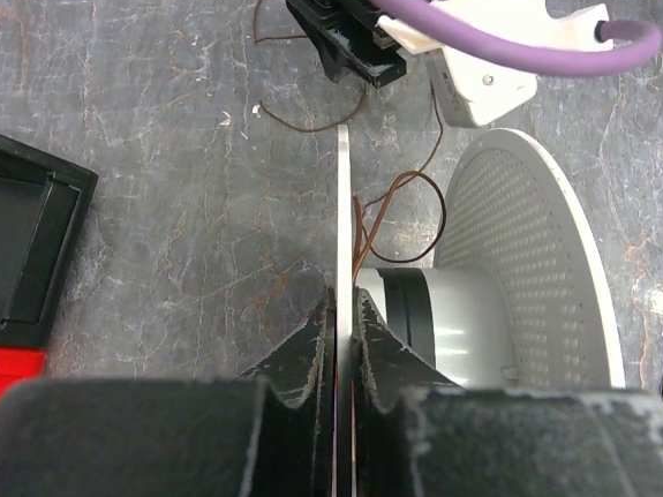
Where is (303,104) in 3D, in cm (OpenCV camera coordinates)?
(-2.2, -11.4, 35.6)

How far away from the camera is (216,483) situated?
31 mm

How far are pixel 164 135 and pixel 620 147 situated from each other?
1.199 feet

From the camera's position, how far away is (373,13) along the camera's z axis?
0.216 m

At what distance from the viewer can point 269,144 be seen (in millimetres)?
349

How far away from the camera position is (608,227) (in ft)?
1.136

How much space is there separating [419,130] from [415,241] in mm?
89

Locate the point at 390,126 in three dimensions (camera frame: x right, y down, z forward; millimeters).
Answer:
(47, -97, 355)

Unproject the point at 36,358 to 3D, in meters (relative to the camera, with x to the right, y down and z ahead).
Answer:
(-0.185, 0.069, 0.290)

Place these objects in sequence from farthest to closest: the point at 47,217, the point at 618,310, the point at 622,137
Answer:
the point at 622,137
the point at 618,310
the point at 47,217

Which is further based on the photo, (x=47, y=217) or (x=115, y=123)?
(x=115, y=123)

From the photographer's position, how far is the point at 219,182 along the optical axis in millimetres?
343

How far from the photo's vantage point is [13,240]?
329mm

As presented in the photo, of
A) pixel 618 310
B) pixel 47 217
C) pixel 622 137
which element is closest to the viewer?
pixel 47 217

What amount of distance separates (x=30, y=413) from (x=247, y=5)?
0.399 meters

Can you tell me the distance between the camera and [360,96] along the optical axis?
14.11 inches

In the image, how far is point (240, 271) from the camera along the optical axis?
1.092 ft

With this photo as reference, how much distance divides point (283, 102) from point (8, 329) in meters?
0.239

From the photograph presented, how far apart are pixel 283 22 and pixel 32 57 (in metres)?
0.196

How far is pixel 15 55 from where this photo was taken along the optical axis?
356mm

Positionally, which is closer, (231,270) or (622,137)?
(231,270)

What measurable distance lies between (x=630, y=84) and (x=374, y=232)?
25.8cm
